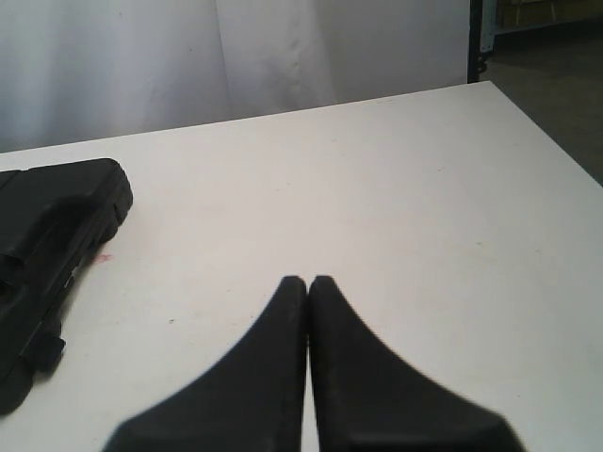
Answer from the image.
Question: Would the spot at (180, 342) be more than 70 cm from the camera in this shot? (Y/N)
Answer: N

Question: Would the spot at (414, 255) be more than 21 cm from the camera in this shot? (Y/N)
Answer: Y

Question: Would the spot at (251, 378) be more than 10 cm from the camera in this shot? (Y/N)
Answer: N

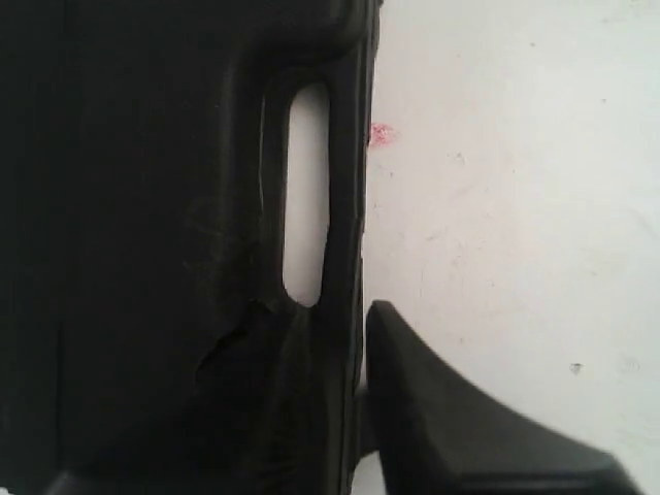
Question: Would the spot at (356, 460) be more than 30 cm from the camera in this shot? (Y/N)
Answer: N

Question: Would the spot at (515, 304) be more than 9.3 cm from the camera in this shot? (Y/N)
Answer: Y

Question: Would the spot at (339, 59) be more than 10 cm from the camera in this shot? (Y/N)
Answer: Y

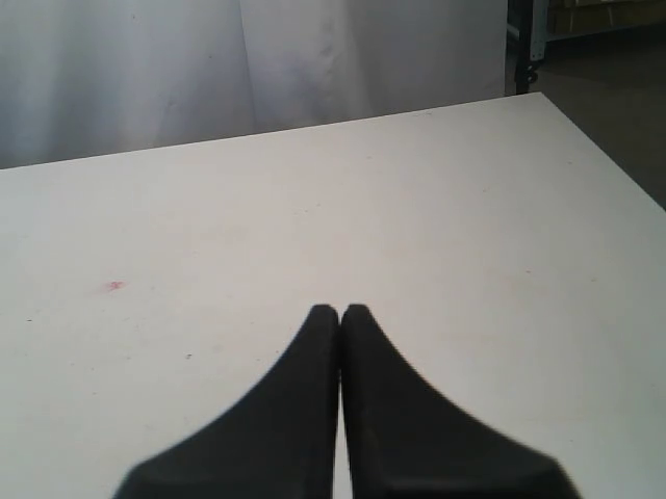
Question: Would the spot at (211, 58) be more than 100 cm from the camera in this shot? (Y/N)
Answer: N

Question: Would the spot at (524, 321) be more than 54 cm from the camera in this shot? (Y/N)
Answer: N

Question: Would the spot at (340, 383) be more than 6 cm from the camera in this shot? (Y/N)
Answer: Y

